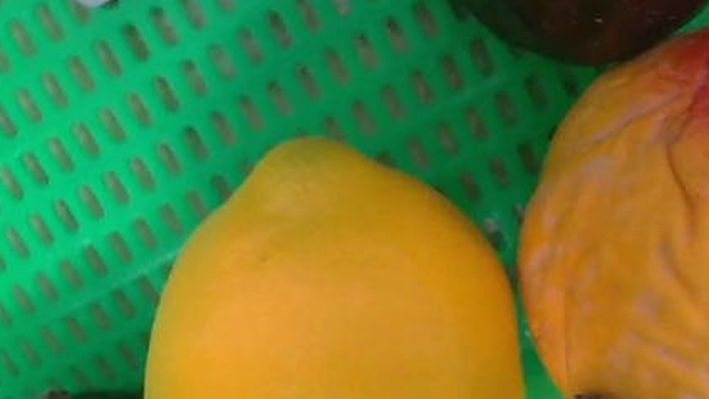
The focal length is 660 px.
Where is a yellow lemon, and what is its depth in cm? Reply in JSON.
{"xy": [331, 379], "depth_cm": 9.2}
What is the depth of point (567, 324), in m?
0.098
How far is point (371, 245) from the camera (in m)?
0.097
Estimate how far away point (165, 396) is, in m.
0.101
